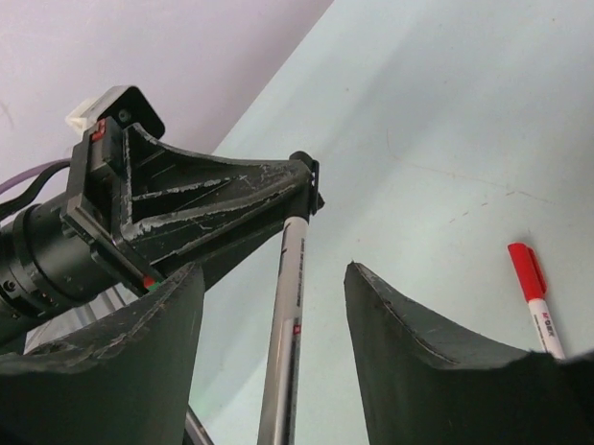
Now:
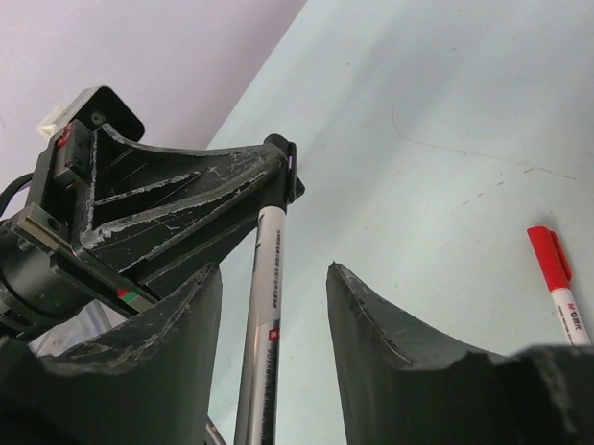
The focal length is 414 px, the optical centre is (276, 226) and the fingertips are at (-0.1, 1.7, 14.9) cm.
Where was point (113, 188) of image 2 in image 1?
[146, 185]
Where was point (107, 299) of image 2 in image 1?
[136, 287]
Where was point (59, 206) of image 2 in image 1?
[94, 197]
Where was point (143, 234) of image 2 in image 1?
[178, 231]
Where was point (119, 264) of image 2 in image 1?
[152, 256]
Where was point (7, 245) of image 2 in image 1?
[40, 228]
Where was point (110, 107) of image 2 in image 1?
[137, 107]
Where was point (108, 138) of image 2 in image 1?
[140, 137]
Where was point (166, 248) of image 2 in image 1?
[196, 246]
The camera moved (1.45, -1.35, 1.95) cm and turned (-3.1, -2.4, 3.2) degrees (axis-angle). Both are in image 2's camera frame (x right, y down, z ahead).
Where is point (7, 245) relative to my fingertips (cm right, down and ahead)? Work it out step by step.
Match in image 1: (40, 228)
Lens distortion: small
Without the rotation = (40, 228) rotated by (3.1, 2.4, -3.2) degrees = (62, 218)
Disparity in x = 62 - 7 = 55 px
Pixels from centre = 62 - 276 = -214 px
Depth = (focal length × move right - pixels from centre × move ahead) / disparity = (414 × 1.45 - (-214) × 1.95) / 55 = (600.3 - (-417.3)) / 55 = 1017.6 / 55 = 18.5 cm
Right of the camera ≈ -12.2 cm
Down from the camera ≈ 0.8 cm
From the fingertips = (right, down, depth) - fingertips = (-12.2, 0.8, 18.5) - (-0.1, 1.7, 14.9) = (-12.1, -0.9, 3.6) cm
Between the fingers? no
